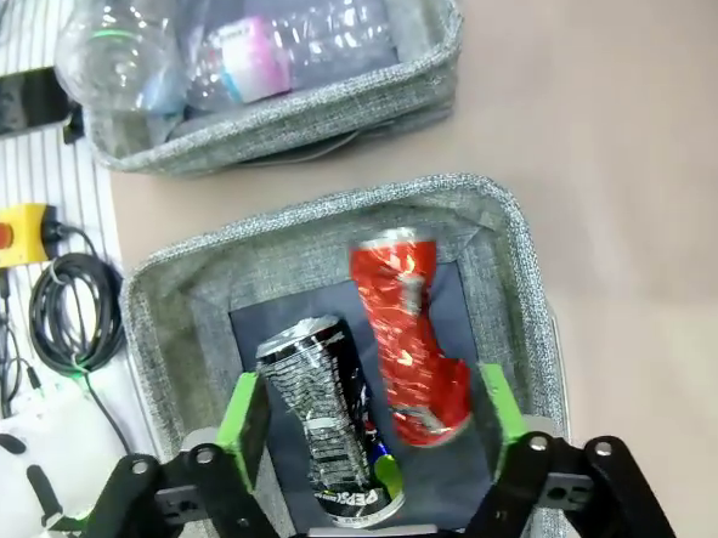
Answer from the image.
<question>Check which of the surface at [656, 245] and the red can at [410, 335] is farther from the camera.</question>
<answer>The surface at [656, 245].</answer>
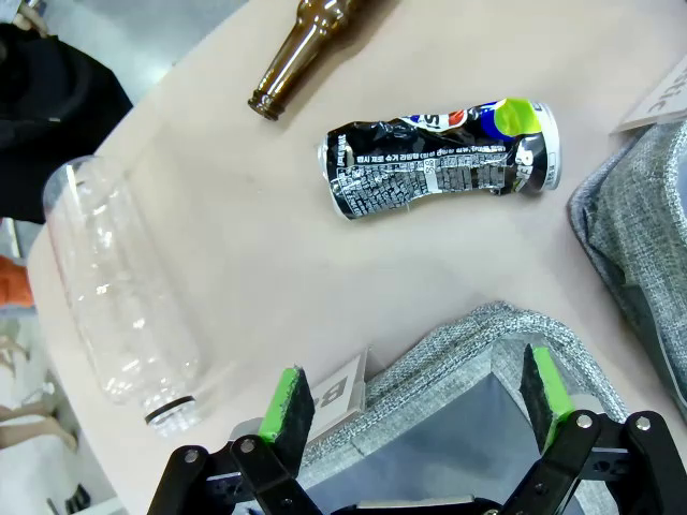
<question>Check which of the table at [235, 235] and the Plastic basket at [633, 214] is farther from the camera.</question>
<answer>The table.</answer>
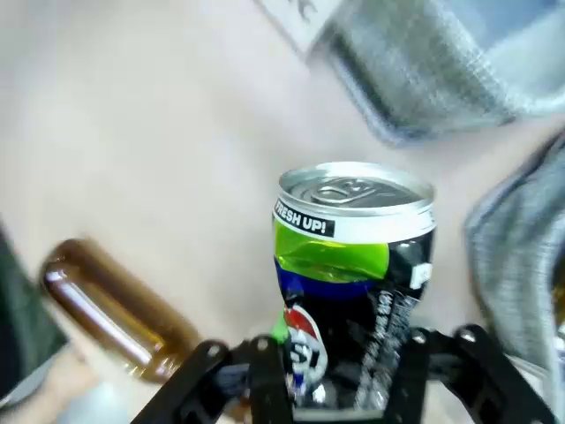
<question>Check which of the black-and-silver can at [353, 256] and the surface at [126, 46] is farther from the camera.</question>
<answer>The surface at [126, 46].</answer>
